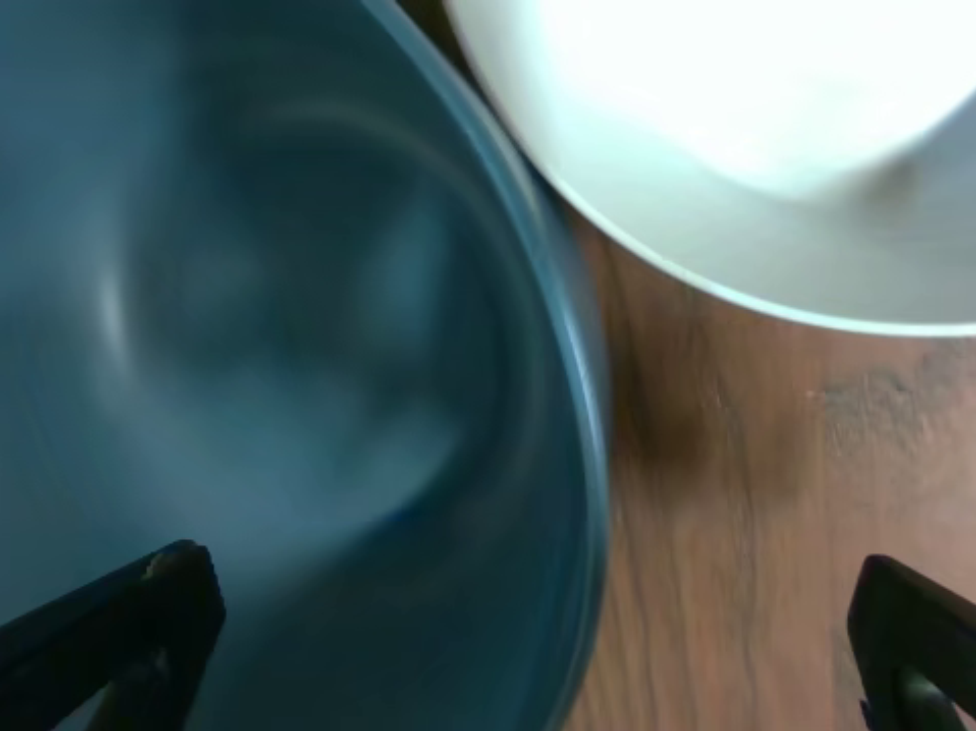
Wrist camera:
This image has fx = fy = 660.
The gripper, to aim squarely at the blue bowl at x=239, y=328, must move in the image up.
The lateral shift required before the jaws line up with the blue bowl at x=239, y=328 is 72 millimetres to the left.
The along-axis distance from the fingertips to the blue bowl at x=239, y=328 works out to 80 millimetres.
